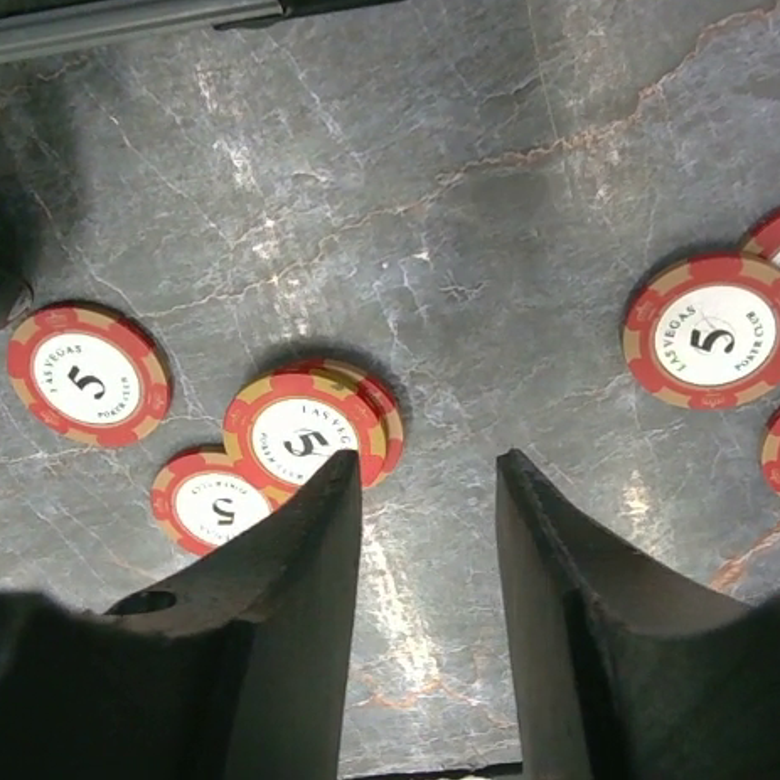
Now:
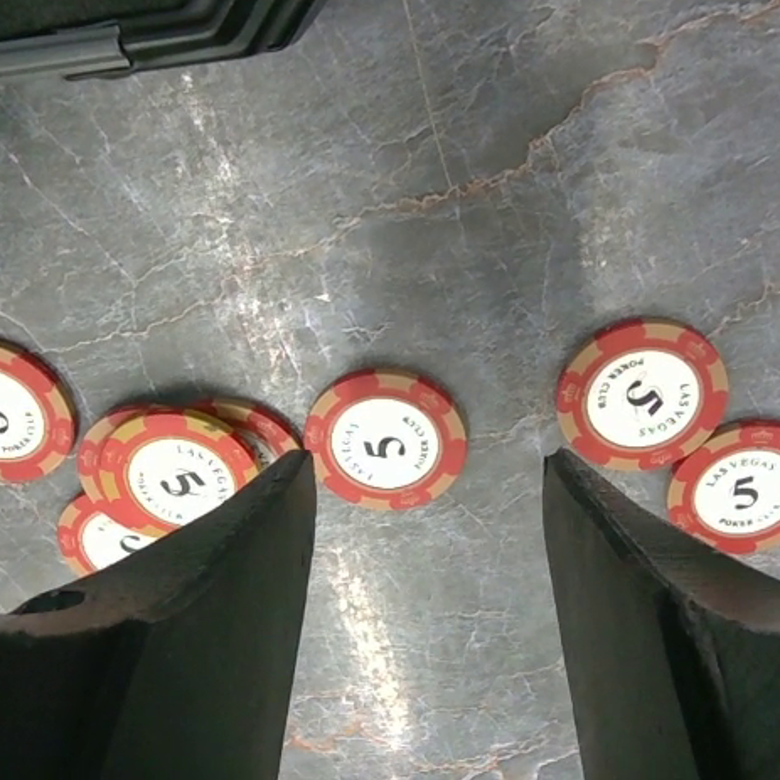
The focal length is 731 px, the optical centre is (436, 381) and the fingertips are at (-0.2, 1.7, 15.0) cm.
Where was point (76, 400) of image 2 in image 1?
[171, 364]
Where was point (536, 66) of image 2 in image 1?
[651, 11]
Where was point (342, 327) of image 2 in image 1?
[441, 286]
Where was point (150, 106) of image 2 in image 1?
[253, 63]
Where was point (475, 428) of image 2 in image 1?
[571, 387]
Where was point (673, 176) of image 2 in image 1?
out of view
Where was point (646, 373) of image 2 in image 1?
[747, 328]
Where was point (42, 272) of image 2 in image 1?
[140, 235]
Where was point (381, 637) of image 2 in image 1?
[467, 596]
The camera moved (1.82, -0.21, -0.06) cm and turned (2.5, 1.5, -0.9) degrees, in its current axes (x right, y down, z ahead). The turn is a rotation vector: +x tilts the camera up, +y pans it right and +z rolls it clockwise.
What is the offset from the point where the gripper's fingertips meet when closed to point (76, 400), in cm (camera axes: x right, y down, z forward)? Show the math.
In image 1: (171, 364)
Lens distortion: small
Corrected for the turn = (171, 364) rotated by (-2.5, -1.5, 0.9) degrees = (149, 392)
Disparity in x = 149 − 76 = 73 px
Pixels from centre = 149 − 436 = -287 px
Depth = (focal length × move right − pixels from centre × move ahead) ÷ disparity = (731 × 1.82 − (-287) × (-0.06)) ÷ 73 = (1330.42 − 17.22) ÷ 73 = 1313.2 ÷ 73 = 18.0 cm
Right of the camera = (x − centre x) × depth ÷ focal length = (76 − 436) × 18.0 ÷ 731 = -8.9 cm
Down from the camera = (y − centre y) × depth ÷ focal length = (400 − 381) × 18.0 ÷ 731 = 0.5 cm
From the fingertips = (right, down, depth) − fingertips = (-8.9, 0.5, 18.0) − (-0.2, 1.7, 15.0) = (-8.7, -1.2, 3.0) cm
Between the fingers? no
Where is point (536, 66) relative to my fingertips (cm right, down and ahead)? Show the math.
In image 1: (651, 11)
Lens distortion: small
Corrected for the turn = (651, 11) rotated by (-2.5, -1.5, 0.9) degrees = (632, 56)
Disparity in x = 632 − 536 = 96 px
Pixels from centre = 632 − 436 = 196 px
Depth = (focal length × move right − pixels from centre × move ahead) ÷ disparity = (731 × 1.82 − 196 × (-0.06)) ÷ 96 = (1330.42 − (-11.76)) ÷ 96 = 1342.18 ÷ 96 = 14.0 cm
Right of the camera = (x − centre x) × depth ÷ focal length = (536 − 436) × 14.0 ÷ 731 = 1.9 cm
Down from the camera = (y − centre y) × depth ÷ focal length = (66 − 381) × 14.0 ÷ 731 = -6.0 cm
From the fingertips = (right, down, depth) − fingertips = (1.9, -6.0, 14.0) − (-0.2, 1.7, 15.0) = (2.1, -7.7, -1.0) cm
Between the fingers? no
